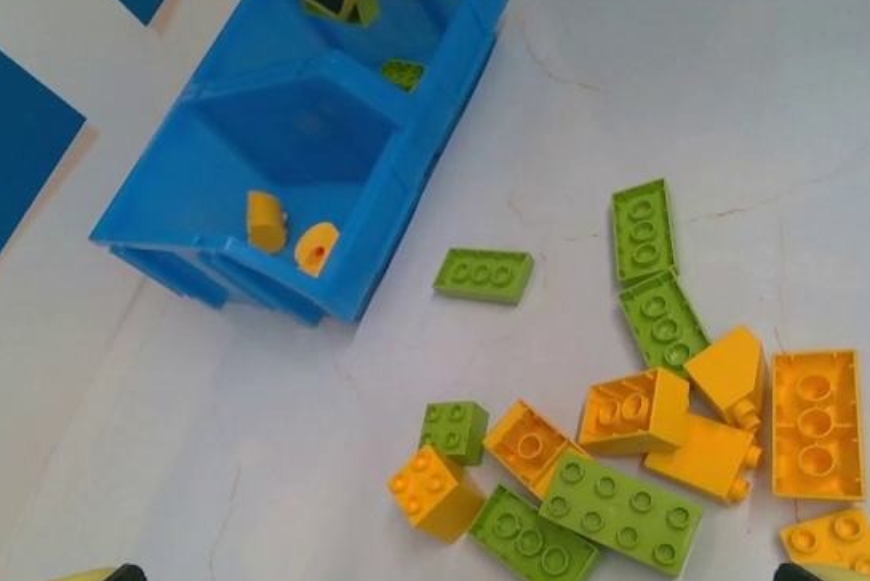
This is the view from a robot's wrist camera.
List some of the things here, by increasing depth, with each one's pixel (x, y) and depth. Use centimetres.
orange toy brick: [816, 412], 25.6 cm
green toy brick: [650, 524], 26.6 cm
orange toy brick: [731, 373], 27.0 cm
orange toy brick: [714, 458], 27.2 cm
orange toy brick: [648, 410], 27.9 cm
orange toy brick: [440, 500], 30.9 cm
green toy brick: [667, 332], 32.0 cm
orange toy brick: [523, 440], 32.0 cm
green toy brick: [458, 429], 34.6 cm
green toy brick: [645, 247], 34.8 cm
green toy brick: [502, 277], 39.6 cm
orange toy brick: [315, 245], 46.9 cm
green toy brick: [405, 74], 53.2 cm
orange toy brick: [266, 220], 53.4 cm

